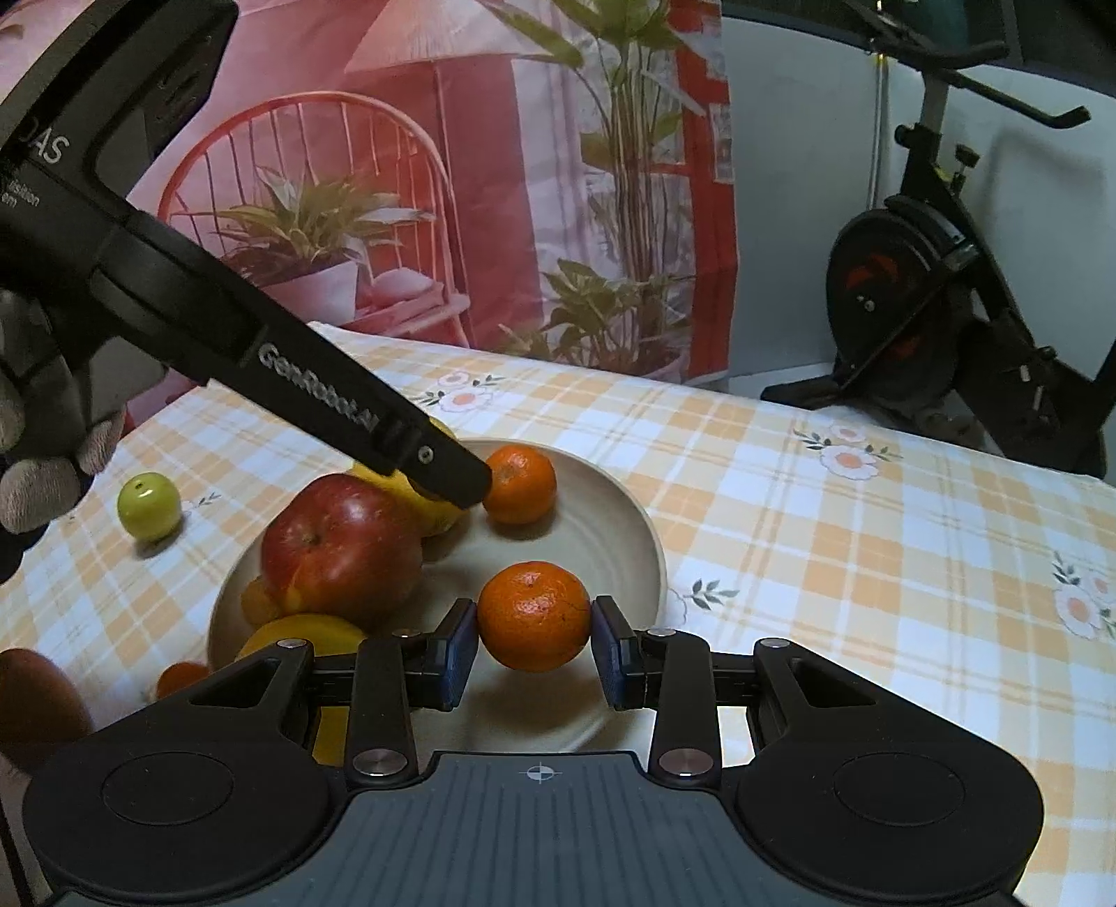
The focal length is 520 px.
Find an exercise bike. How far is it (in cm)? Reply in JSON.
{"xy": [912, 275], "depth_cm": 81.3}
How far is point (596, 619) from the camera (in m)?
0.129
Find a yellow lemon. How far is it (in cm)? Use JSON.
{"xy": [331, 634], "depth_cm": 15.2}
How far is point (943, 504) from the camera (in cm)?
22.8
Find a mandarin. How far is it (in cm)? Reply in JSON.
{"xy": [532, 609], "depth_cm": 13.1}
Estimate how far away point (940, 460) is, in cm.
26.0
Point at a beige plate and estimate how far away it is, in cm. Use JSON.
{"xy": [598, 534], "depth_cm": 23.6}
